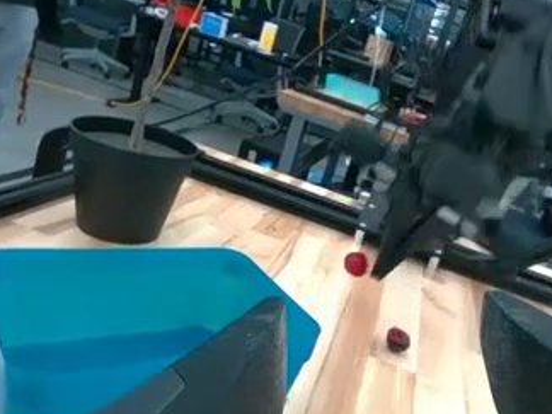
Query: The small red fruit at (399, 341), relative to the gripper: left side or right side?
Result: right
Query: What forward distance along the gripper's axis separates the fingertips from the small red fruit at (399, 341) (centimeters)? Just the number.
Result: 35
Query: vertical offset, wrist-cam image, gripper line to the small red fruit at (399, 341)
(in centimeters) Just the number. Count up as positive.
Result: -22
